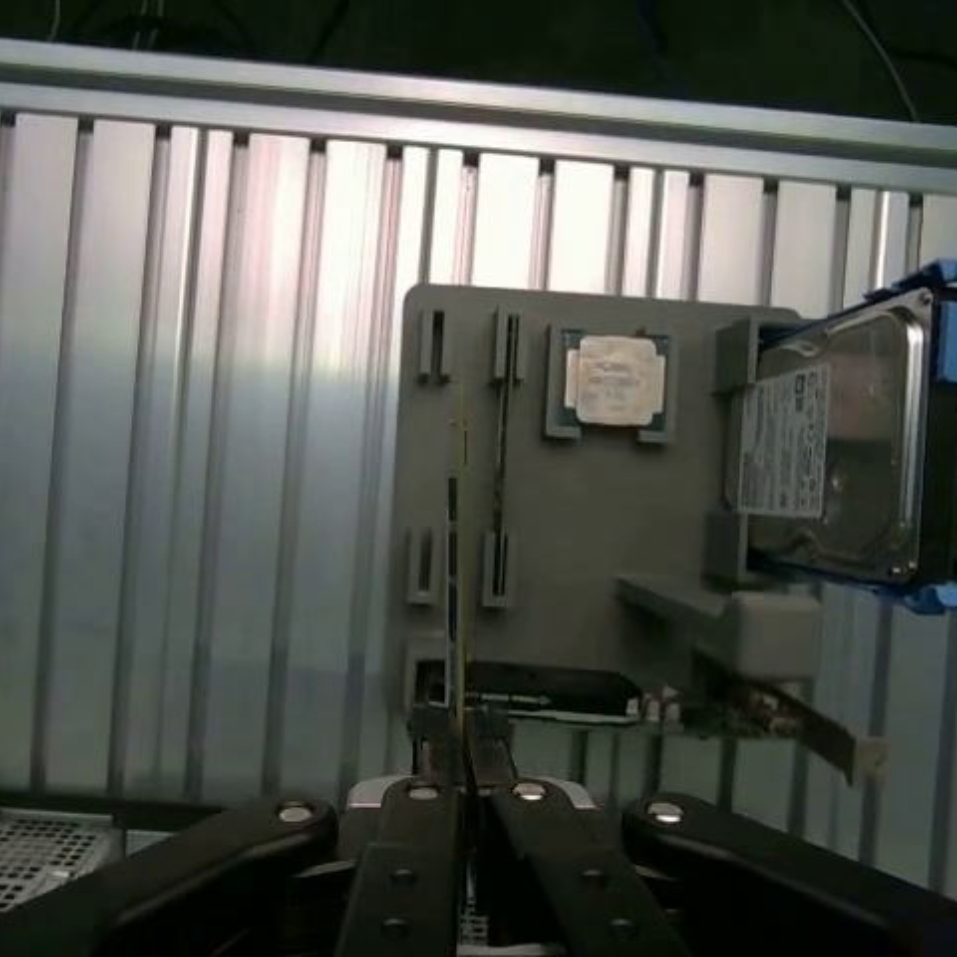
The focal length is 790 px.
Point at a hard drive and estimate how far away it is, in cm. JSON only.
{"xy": [848, 409], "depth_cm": 29.3}
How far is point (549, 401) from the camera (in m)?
0.39
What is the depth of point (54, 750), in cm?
40.0
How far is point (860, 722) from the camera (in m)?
0.41
